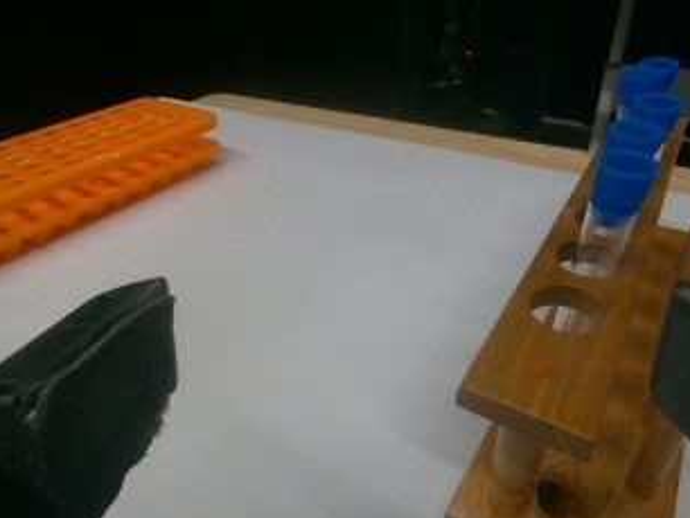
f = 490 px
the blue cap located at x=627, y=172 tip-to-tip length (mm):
24
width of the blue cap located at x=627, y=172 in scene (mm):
14
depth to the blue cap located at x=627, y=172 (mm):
156
